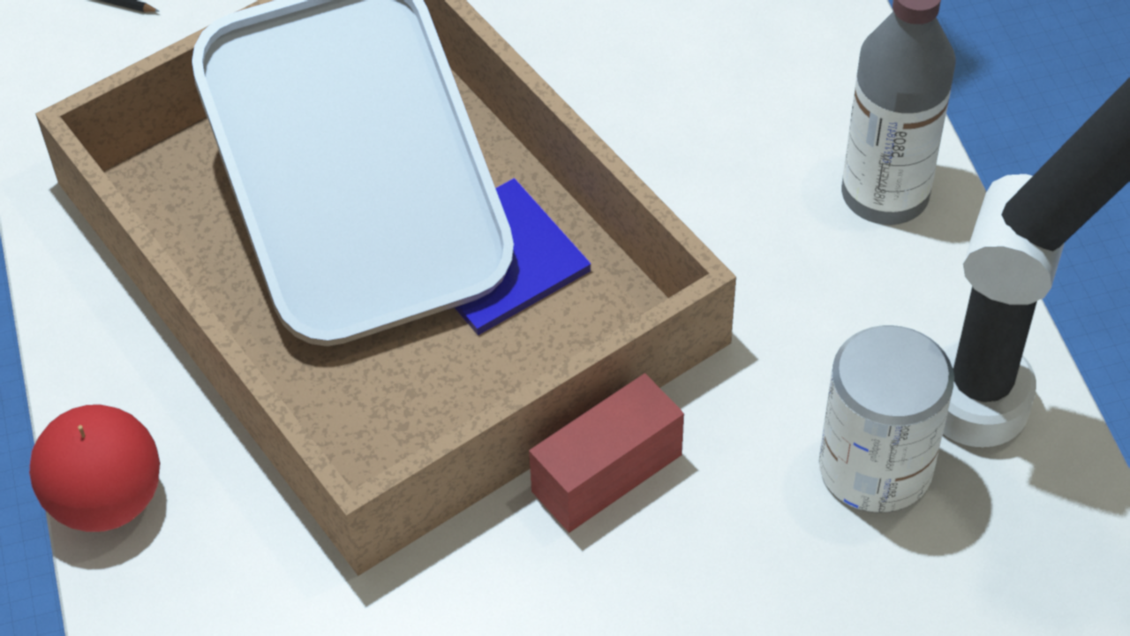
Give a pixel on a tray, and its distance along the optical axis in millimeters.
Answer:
(351, 163), 1463 millimeters

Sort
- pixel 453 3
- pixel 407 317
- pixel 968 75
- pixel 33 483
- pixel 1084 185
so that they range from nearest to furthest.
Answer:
pixel 1084 185 < pixel 33 483 < pixel 407 317 < pixel 453 3 < pixel 968 75

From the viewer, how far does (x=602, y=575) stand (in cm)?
134.1

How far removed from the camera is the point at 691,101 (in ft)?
5.156

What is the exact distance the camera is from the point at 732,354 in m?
1.438

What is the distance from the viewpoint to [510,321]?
57.21 inches

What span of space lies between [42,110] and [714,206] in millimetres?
473

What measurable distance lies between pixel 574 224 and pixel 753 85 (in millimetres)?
187

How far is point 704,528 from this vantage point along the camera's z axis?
135.9 cm

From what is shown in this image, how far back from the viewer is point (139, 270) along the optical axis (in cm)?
144.5

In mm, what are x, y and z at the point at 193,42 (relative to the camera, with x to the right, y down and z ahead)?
(-263, -195, 1512)

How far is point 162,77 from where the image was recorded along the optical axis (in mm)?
1510

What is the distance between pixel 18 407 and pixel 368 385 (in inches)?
38.68

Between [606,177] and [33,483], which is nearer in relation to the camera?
[33,483]

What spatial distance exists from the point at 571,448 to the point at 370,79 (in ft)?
1.039

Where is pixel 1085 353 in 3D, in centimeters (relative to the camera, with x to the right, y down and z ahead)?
(56.3, 3.9, 231.1)

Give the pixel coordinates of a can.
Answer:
(885, 418)

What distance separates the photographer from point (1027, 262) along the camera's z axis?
1234 mm

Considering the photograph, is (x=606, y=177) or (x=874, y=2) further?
(x=874, y=2)
